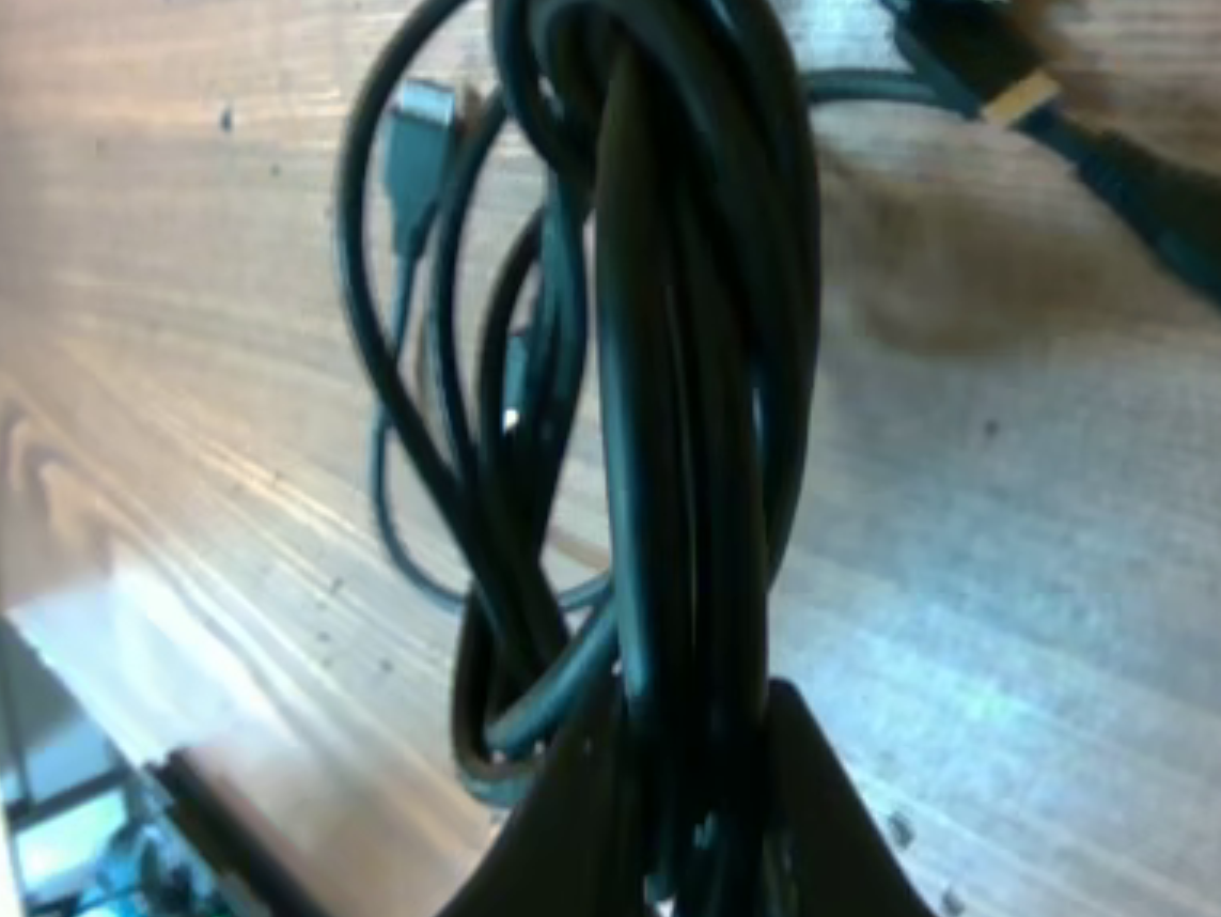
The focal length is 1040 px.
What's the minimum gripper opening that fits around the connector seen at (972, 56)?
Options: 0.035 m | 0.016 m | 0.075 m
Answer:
0.016 m
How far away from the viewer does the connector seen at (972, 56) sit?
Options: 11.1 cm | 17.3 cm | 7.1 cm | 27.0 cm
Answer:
17.3 cm
